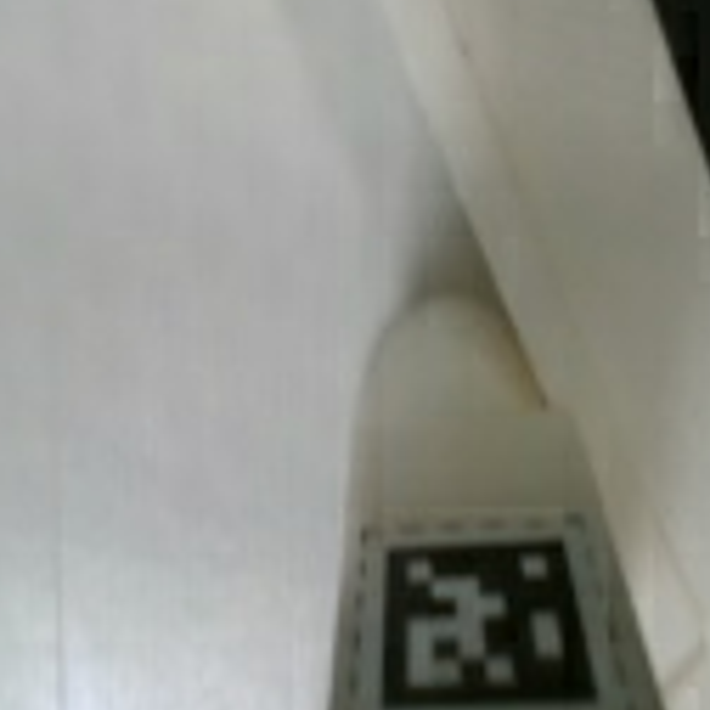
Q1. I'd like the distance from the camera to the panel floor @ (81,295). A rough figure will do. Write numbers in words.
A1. Fifteen centimetres.

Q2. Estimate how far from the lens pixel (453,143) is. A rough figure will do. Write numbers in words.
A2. Twelve centimetres.

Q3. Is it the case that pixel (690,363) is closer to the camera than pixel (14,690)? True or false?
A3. True.

